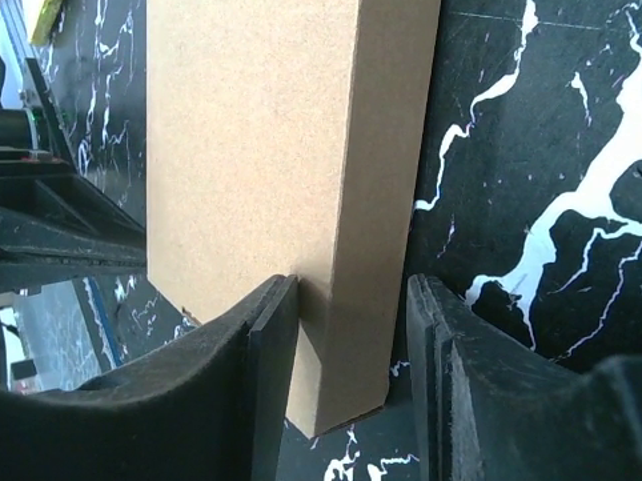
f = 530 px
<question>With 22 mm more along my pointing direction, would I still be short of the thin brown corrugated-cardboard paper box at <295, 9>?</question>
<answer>Yes.</answer>
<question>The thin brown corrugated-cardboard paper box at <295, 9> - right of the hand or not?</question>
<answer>No.</answer>
